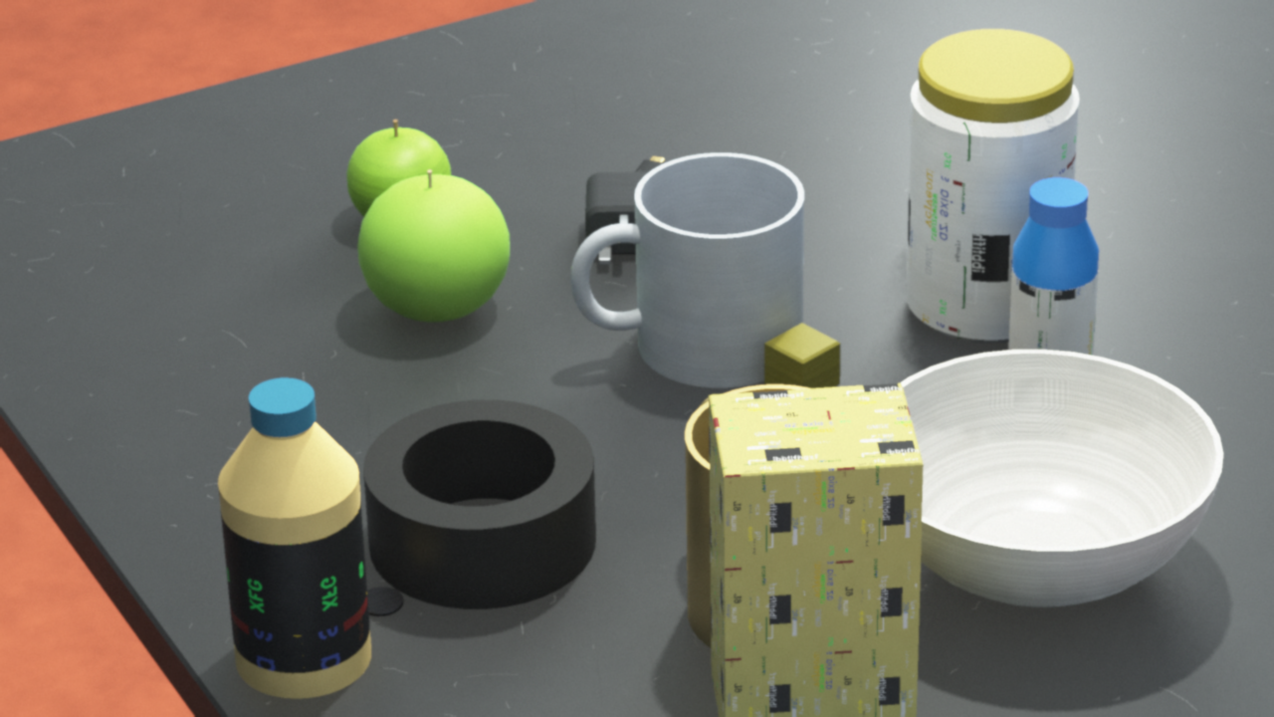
<question>Kindly provide the distance between the box near [815, 553] and the jar near [981, 170]. (in cm) No need to be exact. Don't use digits.</question>
<answer>Thirty-six centimetres.</answer>
<question>Camera-to-jar near [981, 170] range? (in cm) No need to be exact. Don't use digits.</question>
<answer>One hundred ninety-three centimetres.</answer>
<question>Need depth of the mug near [705, 278] from the camera. (in cm) No need to be exact. Don't use digits.</question>
<answer>One hundred ninety-two centimetres.</answer>
<question>Tell me the distance from the camera to the bowl near [1056, 474]. (in cm) No need to be exact. Don't use digits.</question>
<answer>One hundred eighty-six centimetres.</answer>
<question>Where along the depth axis is the box near [815, 553], counting from the camera? (in cm) No need to be exact. Don't use digits.</question>
<answer>One hundred sixty-three centimetres.</answer>
<question>What's the distance from my viewpoint to the point at [1002, 14]? (in cm) No need to be exact. Don't use digits.</question>
<answer>Two hundred thirty-two centimetres.</answer>
